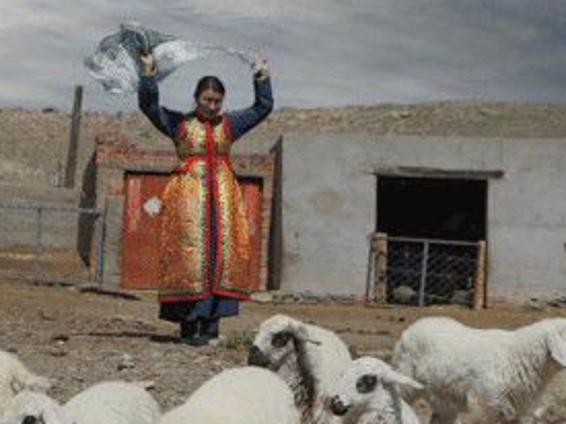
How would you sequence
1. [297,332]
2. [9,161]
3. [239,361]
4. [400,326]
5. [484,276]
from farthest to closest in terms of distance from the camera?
[9,161]
[484,276]
[400,326]
[239,361]
[297,332]

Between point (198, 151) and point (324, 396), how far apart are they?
150 inches

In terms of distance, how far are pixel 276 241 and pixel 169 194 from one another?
1027 centimetres

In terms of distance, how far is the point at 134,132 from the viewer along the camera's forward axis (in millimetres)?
48745

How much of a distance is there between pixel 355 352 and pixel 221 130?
2556 millimetres

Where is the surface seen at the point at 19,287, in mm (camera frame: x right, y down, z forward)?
(-4733, 1360, 17442)

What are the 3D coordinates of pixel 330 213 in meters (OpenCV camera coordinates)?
(0.86, 0.01, 18.53)

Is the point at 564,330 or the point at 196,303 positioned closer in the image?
the point at 564,330

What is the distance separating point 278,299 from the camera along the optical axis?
18.3 meters

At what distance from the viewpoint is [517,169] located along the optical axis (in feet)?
60.8

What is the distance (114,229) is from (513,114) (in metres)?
36.7

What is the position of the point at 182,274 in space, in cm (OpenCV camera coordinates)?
(-89, 55, 866)

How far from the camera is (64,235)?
965 inches

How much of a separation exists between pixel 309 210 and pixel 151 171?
3.41 m

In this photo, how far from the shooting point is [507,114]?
169ft

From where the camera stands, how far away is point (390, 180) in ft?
79.8

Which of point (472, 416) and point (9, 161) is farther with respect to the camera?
point (9, 161)

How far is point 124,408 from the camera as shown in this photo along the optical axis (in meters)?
4.73

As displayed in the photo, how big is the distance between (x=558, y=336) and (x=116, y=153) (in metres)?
14.7

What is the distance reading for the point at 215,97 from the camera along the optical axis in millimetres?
8586

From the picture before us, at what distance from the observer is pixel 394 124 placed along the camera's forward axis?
49.1 meters

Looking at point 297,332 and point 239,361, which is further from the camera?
point 239,361

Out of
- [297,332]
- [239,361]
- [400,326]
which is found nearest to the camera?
[297,332]
